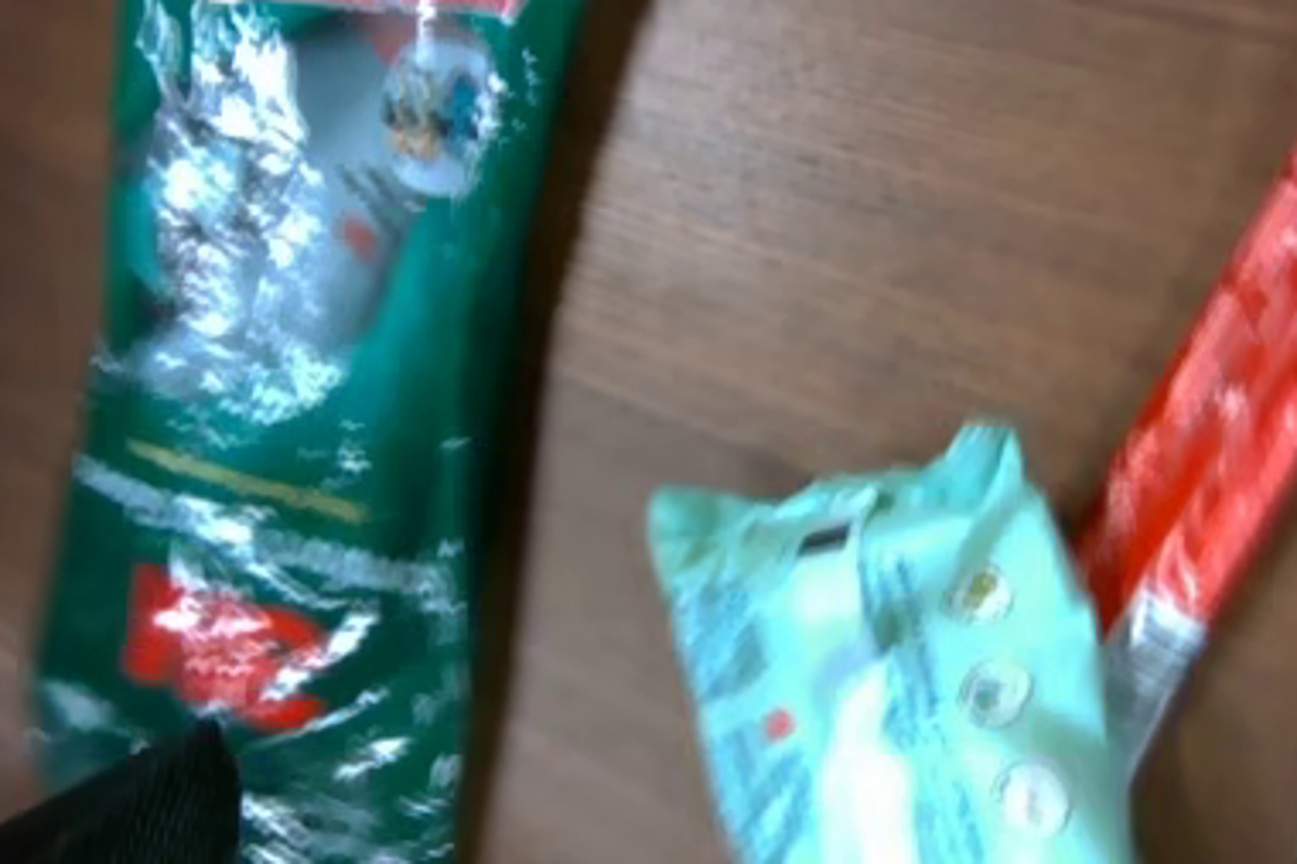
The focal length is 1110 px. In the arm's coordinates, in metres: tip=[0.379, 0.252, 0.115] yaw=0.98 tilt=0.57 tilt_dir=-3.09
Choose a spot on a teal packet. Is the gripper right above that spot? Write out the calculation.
Teal packet: at (875, 595)
Going straight down, the gripper lands at: (974, 610)
Offset right in the picture ≈ -0.016 m
Offset up in the picture ≈ 0.001 m
Picture right, in the arm's axes = (cos(yaw), sin(yaw)) = (cos(0.98), sin(0.98)) = (0.557, 0.830)
Picture up, in the arm's axes = (-sin(yaw), cos(yaw)) = (-0.830, 0.557)
Move = offset right * picture right + offset up * picture up = -0.016 * (0.557, 0.830) + 0.001 * (-0.830, 0.557) = (-0.010, -0.013) m
Target = tip + move = (0.379, 0.252) + (-0.010, -0.013) = (0.369, 0.239) m
Length of the move = sqrt((-0.010)^2 + (-0.013)^2) = 0.016 m
Lined up (within 0.02 m)? 0.016 < 0.02, so yes
